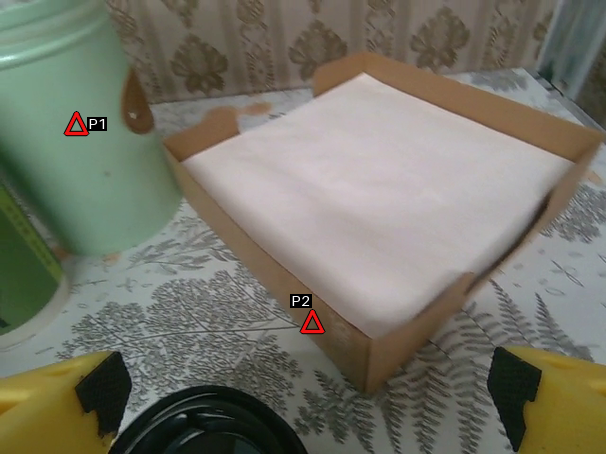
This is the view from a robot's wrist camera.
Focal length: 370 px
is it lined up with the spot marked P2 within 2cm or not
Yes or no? No
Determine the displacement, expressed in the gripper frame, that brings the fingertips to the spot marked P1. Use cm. Left: 12.9cm, up: 3.7cm and forward: 14.2cm
